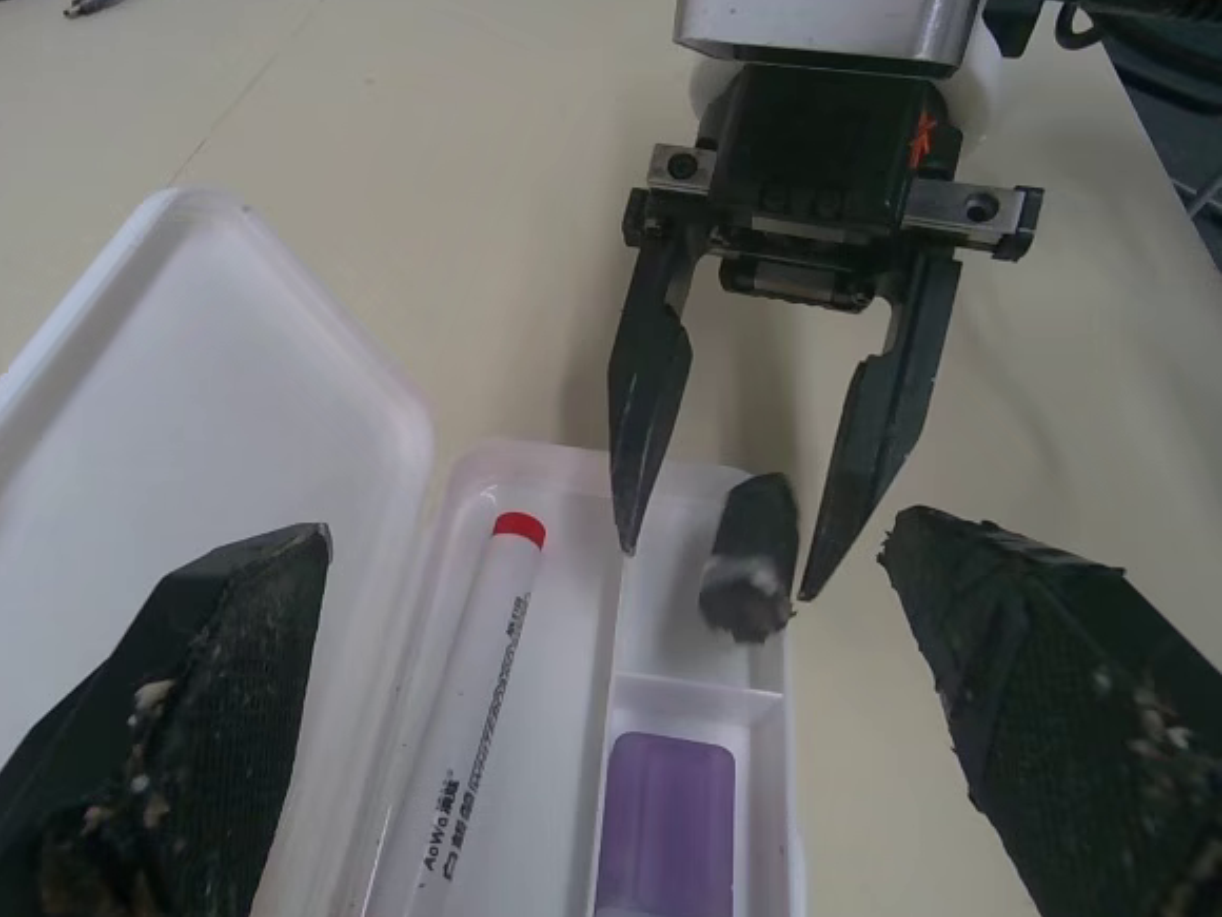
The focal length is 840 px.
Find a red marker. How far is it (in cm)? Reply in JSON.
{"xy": [428, 831], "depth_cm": 16.7}
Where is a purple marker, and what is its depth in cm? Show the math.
Pixel: (666, 844)
Edges: (598, 856), (731, 858)
Size in the image = √((731 - 598)² + (858 - 856)²) = 133 px
True size ≈ 2.6 cm
Distance = focal length × true size / size in the image = 840 × 2.6 / 133 = 16.4 cm
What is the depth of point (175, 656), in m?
0.068
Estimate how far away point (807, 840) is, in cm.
18.0
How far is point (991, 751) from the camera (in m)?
0.080
